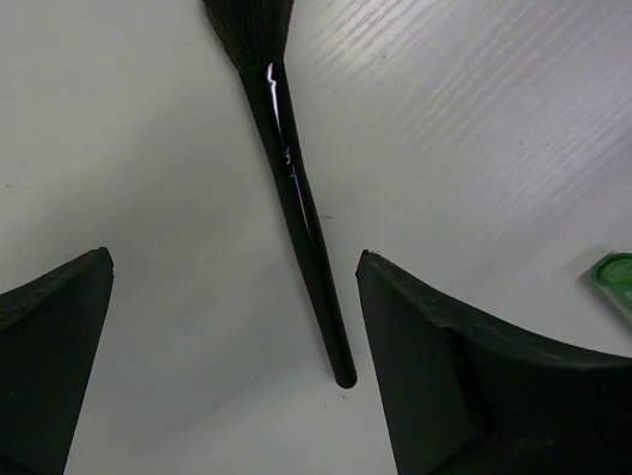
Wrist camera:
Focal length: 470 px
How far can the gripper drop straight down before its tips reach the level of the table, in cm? 6.4
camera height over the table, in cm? 20.4
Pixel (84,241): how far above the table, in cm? 0.0
